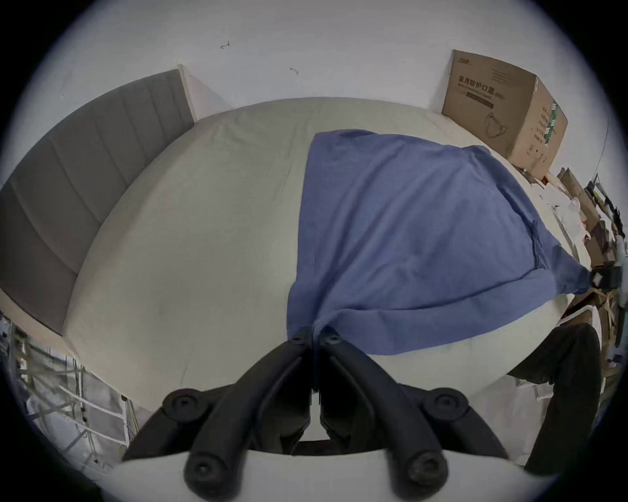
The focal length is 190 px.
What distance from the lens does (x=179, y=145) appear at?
1.649 ft

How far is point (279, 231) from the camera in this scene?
0.743 feet

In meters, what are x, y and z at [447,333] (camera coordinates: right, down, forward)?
(0.133, 0.082, 0.143)

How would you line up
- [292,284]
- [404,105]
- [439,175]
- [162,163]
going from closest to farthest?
[292,284] → [439,175] → [162,163] → [404,105]

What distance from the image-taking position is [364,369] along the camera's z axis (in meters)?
0.06

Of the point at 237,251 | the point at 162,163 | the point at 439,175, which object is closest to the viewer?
the point at 237,251

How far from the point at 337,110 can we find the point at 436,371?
30.66 inches

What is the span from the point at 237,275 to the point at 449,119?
4.287ft

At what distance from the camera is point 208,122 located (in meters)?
0.65

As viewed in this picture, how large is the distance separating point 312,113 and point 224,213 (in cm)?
53.2

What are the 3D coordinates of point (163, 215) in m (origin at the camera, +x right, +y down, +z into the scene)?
(-0.276, -0.066, 0.264)

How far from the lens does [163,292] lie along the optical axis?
0.18m

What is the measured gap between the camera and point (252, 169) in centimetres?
31.9

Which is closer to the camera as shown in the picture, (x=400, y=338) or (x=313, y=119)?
(x=400, y=338)

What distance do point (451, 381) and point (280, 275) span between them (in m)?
0.21

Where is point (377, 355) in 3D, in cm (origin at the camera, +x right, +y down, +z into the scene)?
(5.8, 9.5, 14.8)

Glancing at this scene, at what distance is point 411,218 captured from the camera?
22.5cm

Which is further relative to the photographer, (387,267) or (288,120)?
(288,120)

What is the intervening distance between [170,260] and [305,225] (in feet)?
0.63

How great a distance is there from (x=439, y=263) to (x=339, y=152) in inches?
10.32

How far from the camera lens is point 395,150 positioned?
1.021ft

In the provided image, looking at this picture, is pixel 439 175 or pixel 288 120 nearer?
pixel 439 175

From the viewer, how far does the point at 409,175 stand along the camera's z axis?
0.885 feet
